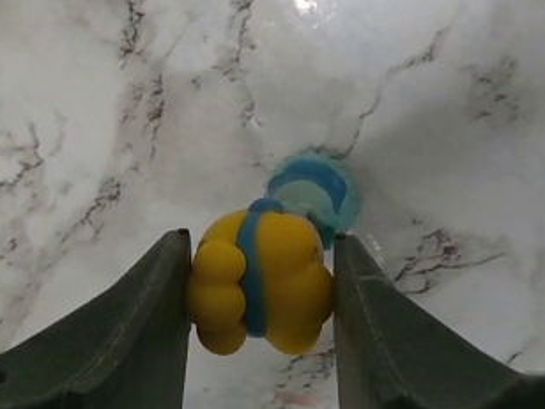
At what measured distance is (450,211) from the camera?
16.9 centimetres

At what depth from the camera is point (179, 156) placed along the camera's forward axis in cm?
19.1

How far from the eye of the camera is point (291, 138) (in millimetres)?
177

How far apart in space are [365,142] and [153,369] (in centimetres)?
8.7

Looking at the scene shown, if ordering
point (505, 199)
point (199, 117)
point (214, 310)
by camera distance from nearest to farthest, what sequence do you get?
point (214, 310) < point (505, 199) < point (199, 117)

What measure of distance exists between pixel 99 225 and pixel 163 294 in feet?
0.34

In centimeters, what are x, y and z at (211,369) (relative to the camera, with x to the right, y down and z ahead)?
(-1.8, 5.0, 21.4)

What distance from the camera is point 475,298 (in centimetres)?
17.5

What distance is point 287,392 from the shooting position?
0.679ft

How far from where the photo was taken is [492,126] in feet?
0.52

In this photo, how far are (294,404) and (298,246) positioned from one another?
0.284ft

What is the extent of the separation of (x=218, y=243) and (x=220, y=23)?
6.4 centimetres

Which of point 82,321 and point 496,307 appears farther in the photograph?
point 496,307

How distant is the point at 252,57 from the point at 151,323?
89mm

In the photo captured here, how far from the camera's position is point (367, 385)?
3.22 inches

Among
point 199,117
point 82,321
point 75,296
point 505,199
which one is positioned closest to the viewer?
point 82,321

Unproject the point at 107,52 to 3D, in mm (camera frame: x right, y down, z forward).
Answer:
(-45, -41, 187)

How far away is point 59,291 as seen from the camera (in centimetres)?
22.5

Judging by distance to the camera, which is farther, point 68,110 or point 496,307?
point 68,110

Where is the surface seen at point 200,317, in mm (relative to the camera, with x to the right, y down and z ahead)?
(-13, 21, 133)

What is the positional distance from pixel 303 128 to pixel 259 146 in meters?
0.01

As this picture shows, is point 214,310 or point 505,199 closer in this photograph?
point 214,310

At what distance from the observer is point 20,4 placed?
0.630 ft
